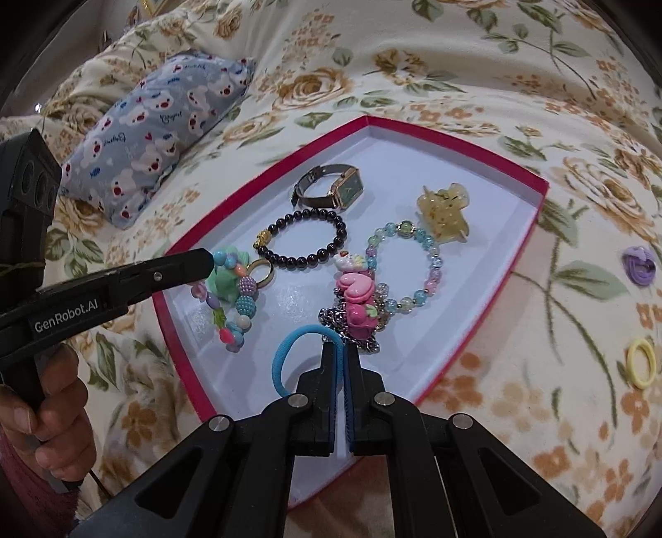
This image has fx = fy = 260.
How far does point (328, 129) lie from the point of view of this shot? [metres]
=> 0.332
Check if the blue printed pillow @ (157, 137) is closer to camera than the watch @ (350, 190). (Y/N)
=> N
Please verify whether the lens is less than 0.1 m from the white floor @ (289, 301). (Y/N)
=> N
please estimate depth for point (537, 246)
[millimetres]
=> 145
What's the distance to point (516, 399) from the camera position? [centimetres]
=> 9.7
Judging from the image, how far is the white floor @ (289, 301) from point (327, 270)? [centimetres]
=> 3.3
